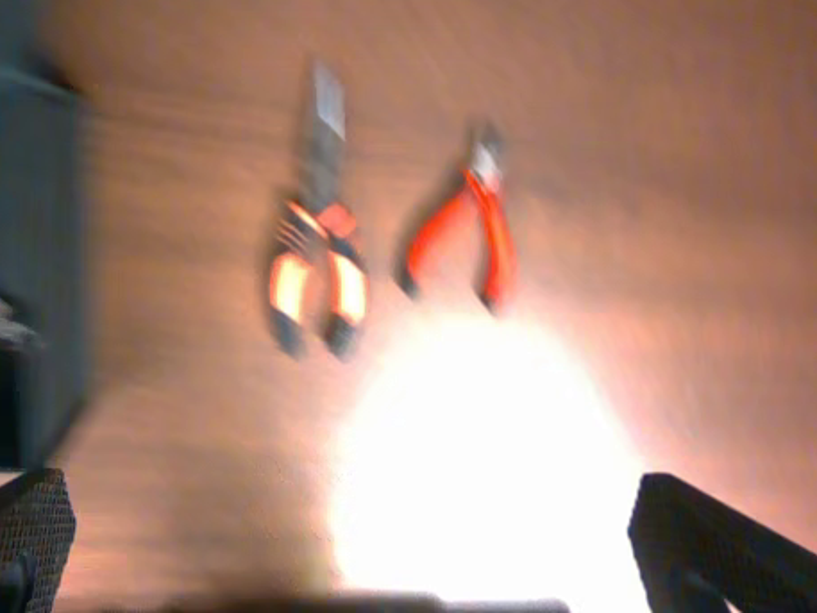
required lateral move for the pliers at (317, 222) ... left
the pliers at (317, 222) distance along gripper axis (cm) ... 25.9
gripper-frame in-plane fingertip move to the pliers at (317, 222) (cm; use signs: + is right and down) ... (-2.2, 3.6)
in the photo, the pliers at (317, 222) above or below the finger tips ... above
